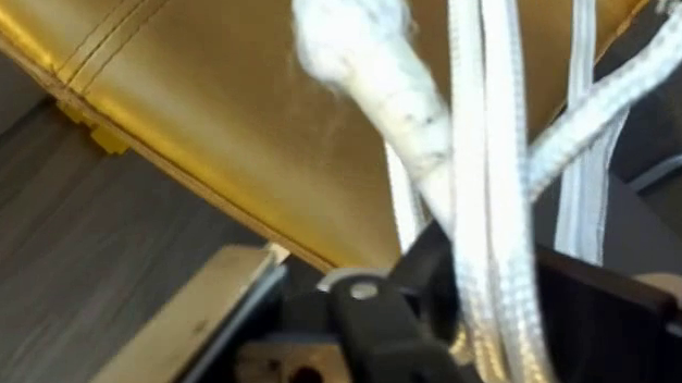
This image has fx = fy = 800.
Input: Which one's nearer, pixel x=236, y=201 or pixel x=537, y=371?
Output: pixel x=537, y=371
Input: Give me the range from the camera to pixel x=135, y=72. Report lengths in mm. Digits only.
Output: 338
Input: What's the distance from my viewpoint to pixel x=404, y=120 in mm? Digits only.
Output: 154
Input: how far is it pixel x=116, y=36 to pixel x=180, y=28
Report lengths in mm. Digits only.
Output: 29
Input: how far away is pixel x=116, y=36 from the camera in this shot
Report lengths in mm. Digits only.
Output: 340
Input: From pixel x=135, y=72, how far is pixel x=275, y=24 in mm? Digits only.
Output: 75
